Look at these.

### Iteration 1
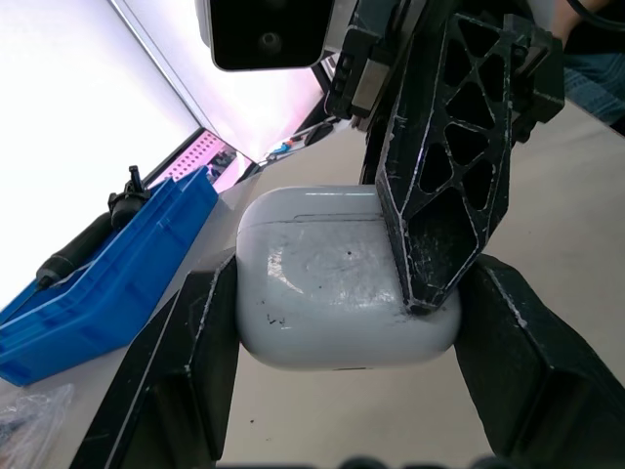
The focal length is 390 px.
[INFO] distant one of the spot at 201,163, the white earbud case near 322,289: spot at 201,163
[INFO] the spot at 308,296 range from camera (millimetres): 78

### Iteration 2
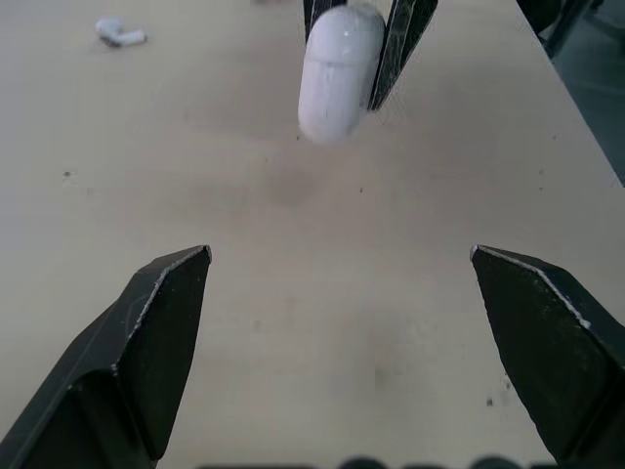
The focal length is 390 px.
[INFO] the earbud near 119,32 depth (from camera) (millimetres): 247

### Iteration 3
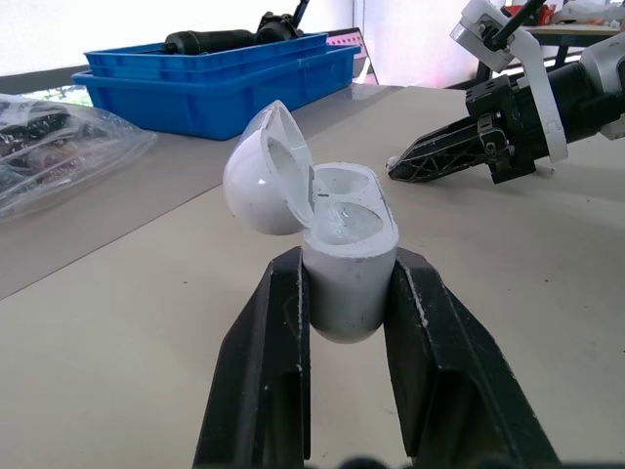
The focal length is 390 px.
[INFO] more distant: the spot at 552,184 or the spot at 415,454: spot at 552,184
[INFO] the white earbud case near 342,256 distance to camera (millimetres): 71
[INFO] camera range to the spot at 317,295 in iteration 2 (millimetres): 150
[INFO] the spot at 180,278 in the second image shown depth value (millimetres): 79

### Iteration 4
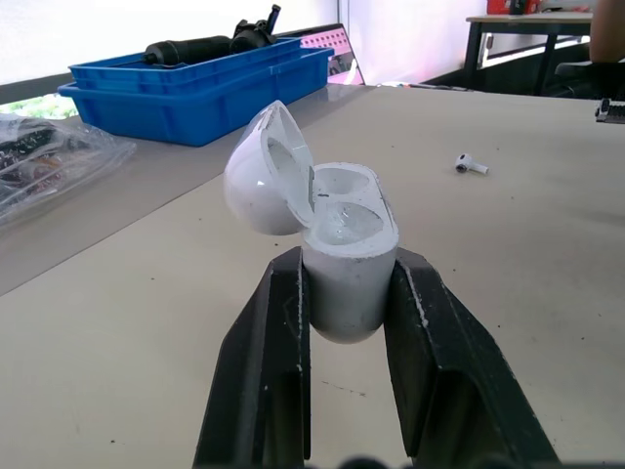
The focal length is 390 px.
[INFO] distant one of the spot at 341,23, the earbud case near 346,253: spot at 341,23
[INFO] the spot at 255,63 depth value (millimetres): 501
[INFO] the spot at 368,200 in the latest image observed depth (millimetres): 90
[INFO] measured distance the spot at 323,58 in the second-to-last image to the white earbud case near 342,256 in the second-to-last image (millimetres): 532
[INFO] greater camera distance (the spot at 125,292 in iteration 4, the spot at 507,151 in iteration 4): spot at 507,151 in iteration 4
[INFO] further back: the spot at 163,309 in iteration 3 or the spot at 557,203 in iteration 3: spot at 557,203 in iteration 3
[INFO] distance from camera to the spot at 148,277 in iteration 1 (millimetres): 448
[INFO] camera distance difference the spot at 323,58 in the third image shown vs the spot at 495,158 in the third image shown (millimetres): 292
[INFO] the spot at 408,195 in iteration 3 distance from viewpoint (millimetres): 273
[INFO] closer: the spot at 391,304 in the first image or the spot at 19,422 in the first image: spot at 391,304 in the first image
